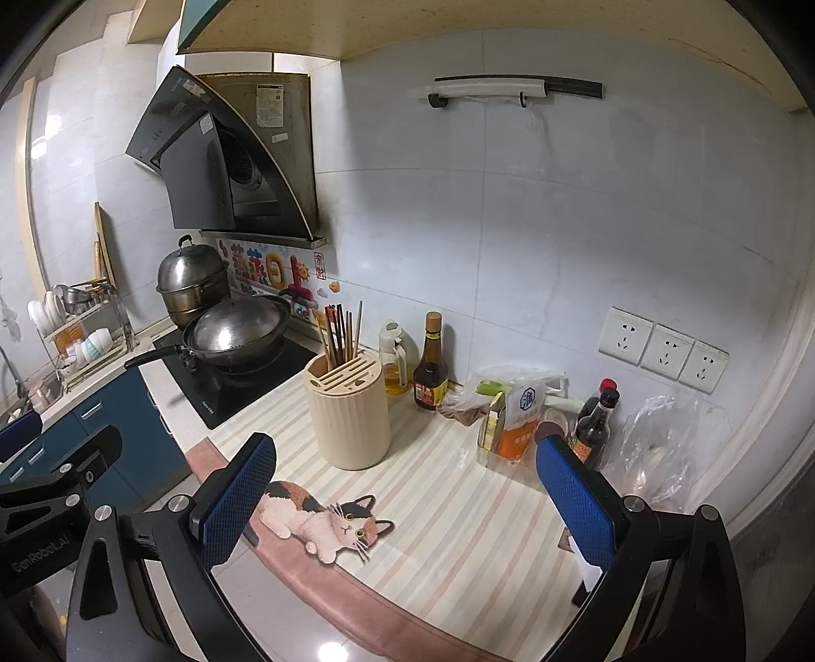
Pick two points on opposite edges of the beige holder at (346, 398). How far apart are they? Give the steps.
True span ≈ 13.9 cm
Edges: (312, 416), (387, 405)
Apparent span = √((387 − 312)² + (416 − 405)²) = 76 px
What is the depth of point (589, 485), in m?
0.078
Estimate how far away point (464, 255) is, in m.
0.598
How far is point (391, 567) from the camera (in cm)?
43.4
